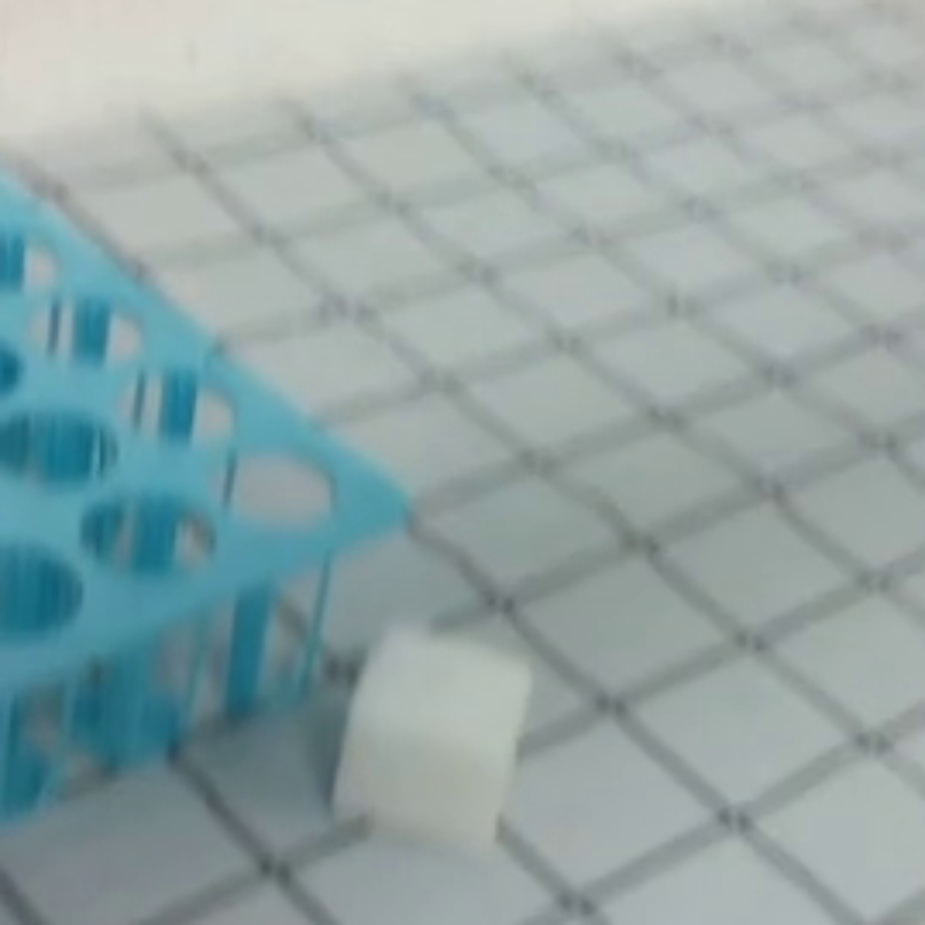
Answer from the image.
Is the white cube small enough across to fit a 0.06 metres opening?
Answer: Yes
